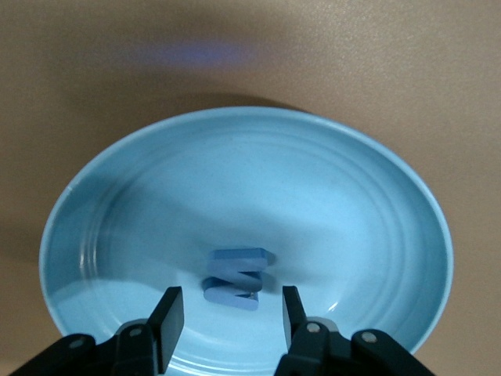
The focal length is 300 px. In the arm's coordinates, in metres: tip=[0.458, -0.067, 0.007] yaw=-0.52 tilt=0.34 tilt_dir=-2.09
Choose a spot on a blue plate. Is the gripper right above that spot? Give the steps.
Blue plate: at (118, 203)
Spot straight below the gripper: (232, 298)
Gap right in the image ≈ -0.052 m
Gap up in the image ≈ 0.058 m
Image right, in the arm's axes = (cos(yaw), sin(yaw)) = (cos(-0.52), sin(-0.52)) = (0.868, -0.497)
Image up, in the arm's axes = (-sin(yaw), cos(yaw)) = (0.497, 0.868)
Move = gap right · image right + gap up · image up = -0.052 · (0.868, -0.497) + 0.058 · (0.497, 0.868) = (-0.016, 0.076) m
New position = tip + move = (0.458, -0.067) + (-0.016, 0.076) = (0.442, 0.009) m
Length of the move = √((-0.016)² + 0.076²) = 0.078 m
Lined up (within 0.02 m)? 0.078 ≥ 0.02, so no
